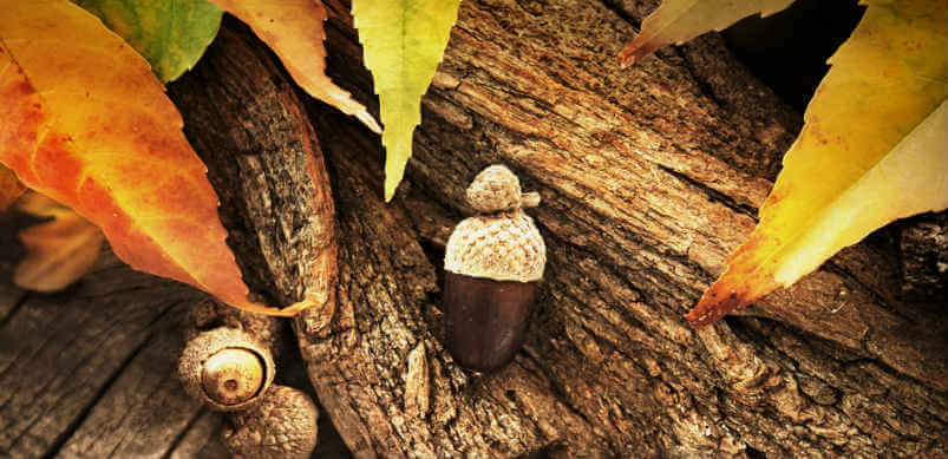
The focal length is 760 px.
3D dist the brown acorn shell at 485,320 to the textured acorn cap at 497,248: 12 mm
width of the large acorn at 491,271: 15 mm
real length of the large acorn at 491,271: 33 mm
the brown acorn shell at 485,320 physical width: 14 mm
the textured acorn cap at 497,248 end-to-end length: 16 mm
